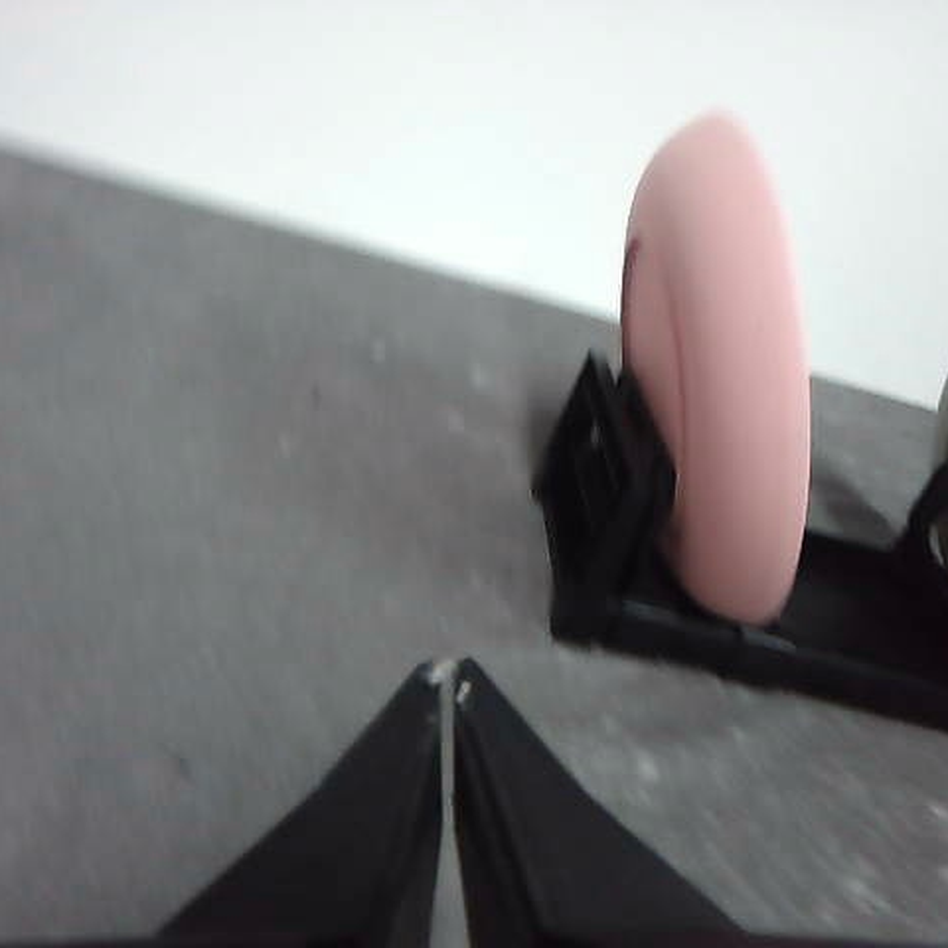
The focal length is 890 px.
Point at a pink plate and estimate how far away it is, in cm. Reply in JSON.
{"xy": [721, 364], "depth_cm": 27.6}
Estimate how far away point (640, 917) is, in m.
0.07
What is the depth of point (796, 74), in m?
0.66
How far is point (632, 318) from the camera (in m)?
0.37
